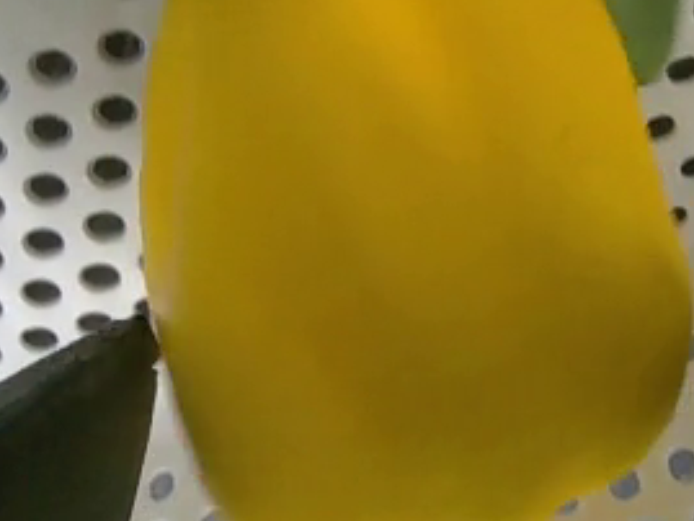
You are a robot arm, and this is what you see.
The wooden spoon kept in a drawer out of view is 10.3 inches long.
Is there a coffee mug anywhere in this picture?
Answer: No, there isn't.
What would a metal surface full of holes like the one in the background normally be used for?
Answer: A perforated metal surface like that is normally used to let water or air pass through while holding things up.
Along the viewing direction, how far away is the yellow pepper at pixel 403,220?
Answer: ~11.5 cm.
Which is closest to the camera between pixel 385,194 and pixel 52,341?
Answer: Pixel 385,194.
Judge whether pixel 318,228 lies more than 20 cm away from the camera. Reply YES or NO.
Answer: NO.
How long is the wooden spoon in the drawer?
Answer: The wooden spoon is 10.3 inches long.
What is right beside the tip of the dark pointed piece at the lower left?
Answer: The tip is right next to the big glossy yellow object.
